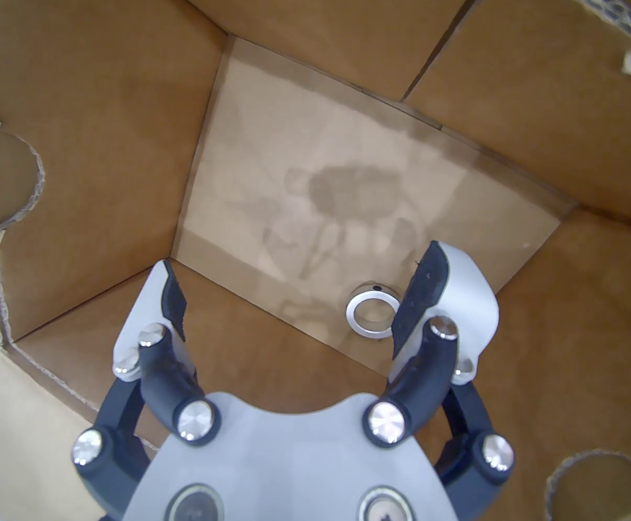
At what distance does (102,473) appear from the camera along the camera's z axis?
2.16 inches

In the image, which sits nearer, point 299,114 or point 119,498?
point 119,498

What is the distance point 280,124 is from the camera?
0.639 feet

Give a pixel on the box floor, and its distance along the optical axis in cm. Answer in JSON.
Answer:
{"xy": [289, 157], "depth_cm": 20.3}

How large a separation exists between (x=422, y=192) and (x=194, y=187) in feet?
0.665

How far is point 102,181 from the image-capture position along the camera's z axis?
14.5 centimetres

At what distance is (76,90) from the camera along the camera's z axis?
0.341ft

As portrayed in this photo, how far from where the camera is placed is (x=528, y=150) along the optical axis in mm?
140

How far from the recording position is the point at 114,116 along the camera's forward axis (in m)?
0.130

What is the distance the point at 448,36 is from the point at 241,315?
0.805 feet

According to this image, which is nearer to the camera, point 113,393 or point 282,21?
point 113,393

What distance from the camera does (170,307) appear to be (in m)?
0.090

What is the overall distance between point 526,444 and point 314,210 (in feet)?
0.665

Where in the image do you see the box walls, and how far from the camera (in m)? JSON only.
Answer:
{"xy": [105, 115], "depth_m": 0.125}

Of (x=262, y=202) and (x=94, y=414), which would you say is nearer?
(x=94, y=414)

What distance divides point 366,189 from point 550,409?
177 mm

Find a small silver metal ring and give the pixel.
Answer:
[372, 315]

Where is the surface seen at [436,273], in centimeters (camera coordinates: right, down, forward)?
(4.1, 0.5, 8.8)

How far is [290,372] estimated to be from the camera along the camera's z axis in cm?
21.8

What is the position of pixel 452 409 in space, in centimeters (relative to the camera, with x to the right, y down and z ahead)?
(4.3, 4.7, 8.0)
